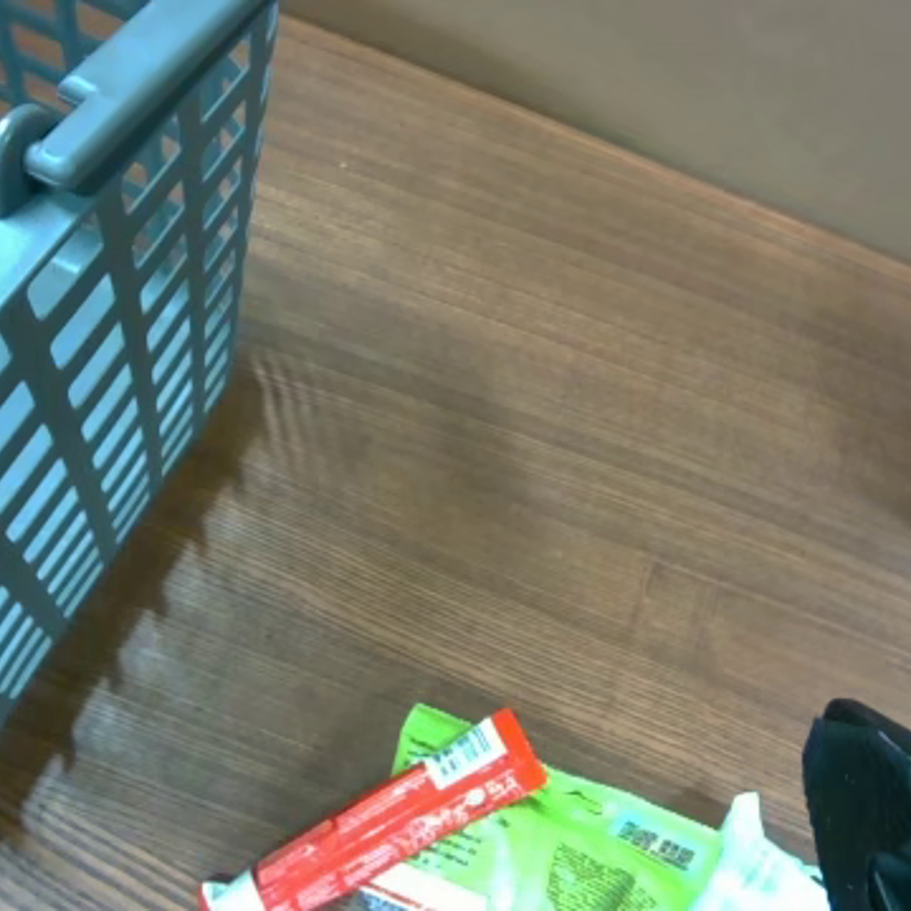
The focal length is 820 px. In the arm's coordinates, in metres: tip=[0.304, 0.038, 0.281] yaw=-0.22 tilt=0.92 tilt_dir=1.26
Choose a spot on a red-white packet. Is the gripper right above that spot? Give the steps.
Red-white packet: pixel (482, 773)
Spot straight below the gripper: (313, 830)
Offset right in the image ≈ 0.068 m
Offset up in the image ≈ 0.022 m
Image right, in the arm's axes = (cos(yaw), sin(yaw)) = (cos(-0.22), sin(-0.22)) = (0.976, -0.218)
Image up, in the arm's axes = (-sin(yaw), cos(yaw)) = (0.218, 0.976)
Move = offset right × image right + offset up × image up = 0.068 × (0.976, -0.218) + 0.022 × (0.218, 0.976) = (0.071, 0.007) m
Target = tip + move = (0.304, 0.038) + (0.071, 0.007) = (0.375, 0.045) m
Length of the move = √(0.071² + 0.007²) = 0.071 m
Lined up (within 0.02 m)? 0.071 ≥ 0.02, so no
